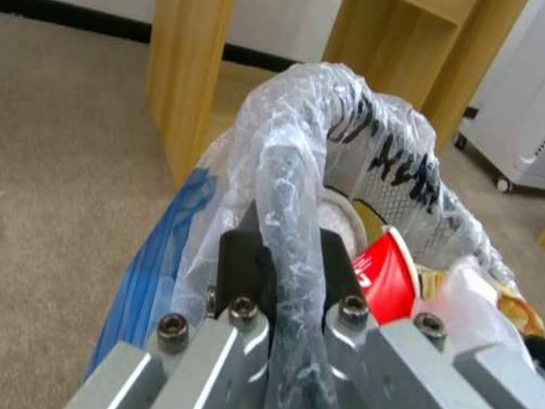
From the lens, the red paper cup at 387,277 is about 0.184 meters away.
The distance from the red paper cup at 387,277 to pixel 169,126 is 0.645 meters.
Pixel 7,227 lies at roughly 0.499 meters from the camera.
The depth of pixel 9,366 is 0.384 meters.
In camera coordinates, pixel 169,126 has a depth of 0.743 meters.
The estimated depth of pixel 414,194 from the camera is 0.212 meters.
